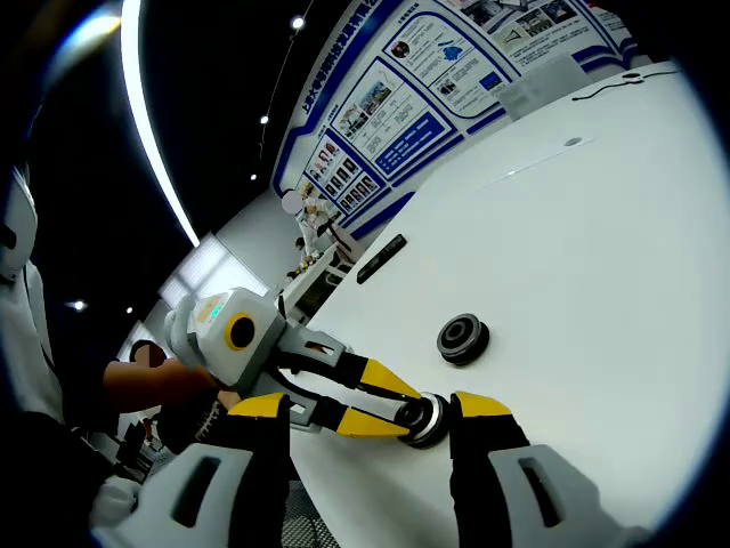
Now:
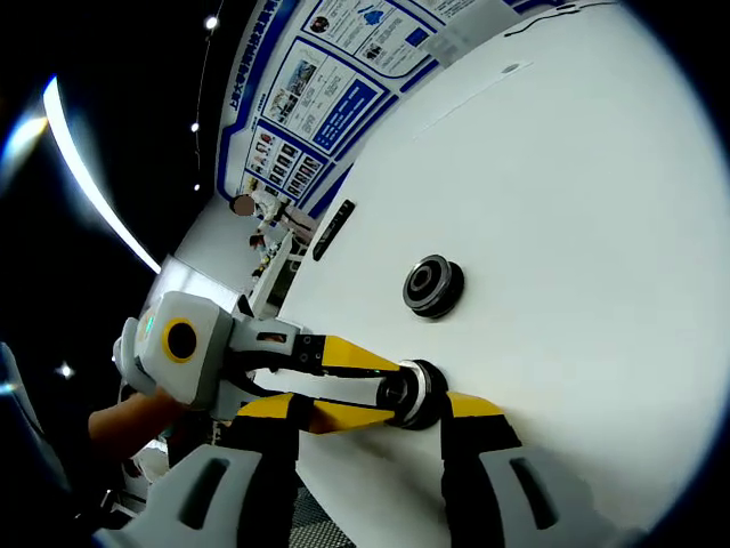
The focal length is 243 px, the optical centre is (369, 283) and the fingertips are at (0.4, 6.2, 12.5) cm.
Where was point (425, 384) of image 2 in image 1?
[438, 414]
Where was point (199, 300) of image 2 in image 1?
[263, 301]
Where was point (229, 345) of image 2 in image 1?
[277, 344]
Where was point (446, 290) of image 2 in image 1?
[473, 345]
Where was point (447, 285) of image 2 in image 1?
[475, 342]
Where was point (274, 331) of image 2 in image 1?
[322, 343]
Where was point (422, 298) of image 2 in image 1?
[452, 347]
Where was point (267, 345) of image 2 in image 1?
[314, 353]
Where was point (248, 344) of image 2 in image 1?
[295, 348]
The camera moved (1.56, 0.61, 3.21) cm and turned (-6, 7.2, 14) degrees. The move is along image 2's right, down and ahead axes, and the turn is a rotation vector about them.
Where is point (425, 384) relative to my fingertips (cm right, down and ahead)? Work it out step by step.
Same point in image 1: (438, 414)
Lens distortion: too large to triangulate
Depth ≈ 12.0 cm
Right of the camera ≈ 3.0 cm
Down from the camera ≈ 5.4 cm
Offset = (right, down, depth) - fingertips = (3.0, 5.4, 12.0) - (0.4, 6.2, 12.5) = (2.6, -0.8, -0.5) cm
Between the fingers? maybe
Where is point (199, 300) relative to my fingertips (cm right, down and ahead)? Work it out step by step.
Same point in image 1: (263, 301)
Lens distortion: too large to triangulate
Depth ≈ 13.6 cm
Right of the camera ≈ -11.7 cm
Down from the camera ≈ 1.2 cm
Offset = (right, down, depth) - fingertips = (-11.7, 1.2, 13.6) - (0.4, 6.2, 12.5) = (-12.1, -5.0, 1.1) cm
Between the fingers? no
